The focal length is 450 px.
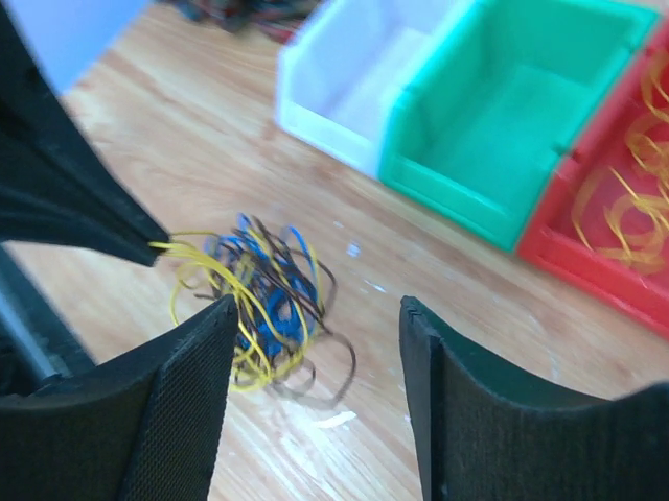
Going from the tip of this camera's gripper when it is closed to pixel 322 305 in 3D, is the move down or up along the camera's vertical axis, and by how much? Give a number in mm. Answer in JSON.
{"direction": "down", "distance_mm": 27}

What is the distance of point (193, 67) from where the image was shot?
53.7cm

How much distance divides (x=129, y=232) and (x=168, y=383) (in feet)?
0.354

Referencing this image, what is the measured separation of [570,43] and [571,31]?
1.0 cm

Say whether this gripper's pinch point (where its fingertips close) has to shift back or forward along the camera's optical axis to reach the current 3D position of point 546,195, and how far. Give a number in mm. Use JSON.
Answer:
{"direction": "forward", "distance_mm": 132}

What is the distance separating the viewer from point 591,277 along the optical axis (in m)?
0.285

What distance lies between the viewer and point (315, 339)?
1.194ft

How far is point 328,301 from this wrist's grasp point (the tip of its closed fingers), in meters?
0.225

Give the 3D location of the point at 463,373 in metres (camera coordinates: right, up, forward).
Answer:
(0.024, -0.022, 0.082)

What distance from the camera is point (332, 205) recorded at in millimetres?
406

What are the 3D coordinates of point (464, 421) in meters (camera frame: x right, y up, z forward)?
(0.022, -0.028, 0.074)

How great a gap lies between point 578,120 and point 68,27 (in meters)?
0.630

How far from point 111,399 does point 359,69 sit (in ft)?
1.446

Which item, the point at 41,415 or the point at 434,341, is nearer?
the point at 41,415

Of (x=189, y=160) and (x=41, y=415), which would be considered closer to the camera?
(x=41, y=415)

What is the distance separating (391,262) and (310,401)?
0.127m

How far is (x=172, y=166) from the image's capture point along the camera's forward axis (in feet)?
1.593

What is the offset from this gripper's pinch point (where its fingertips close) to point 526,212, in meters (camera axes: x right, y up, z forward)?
(0.131, 0.044, 0.145)

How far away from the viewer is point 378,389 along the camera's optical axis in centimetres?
33.5

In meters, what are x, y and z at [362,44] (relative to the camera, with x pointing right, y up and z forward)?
(0.027, 0.204, 0.440)

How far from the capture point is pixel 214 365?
11.7cm

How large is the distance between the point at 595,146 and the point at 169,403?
29.1cm

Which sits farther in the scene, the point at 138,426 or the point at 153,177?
the point at 153,177

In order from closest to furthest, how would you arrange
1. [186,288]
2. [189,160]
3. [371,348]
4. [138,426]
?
1. [138,426]
2. [371,348]
3. [186,288]
4. [189,160]

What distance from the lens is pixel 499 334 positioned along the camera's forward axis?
1.060 feet

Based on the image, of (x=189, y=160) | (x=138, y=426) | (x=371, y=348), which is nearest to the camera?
(x=138, y=426)

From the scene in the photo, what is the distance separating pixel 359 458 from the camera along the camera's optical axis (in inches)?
12.65
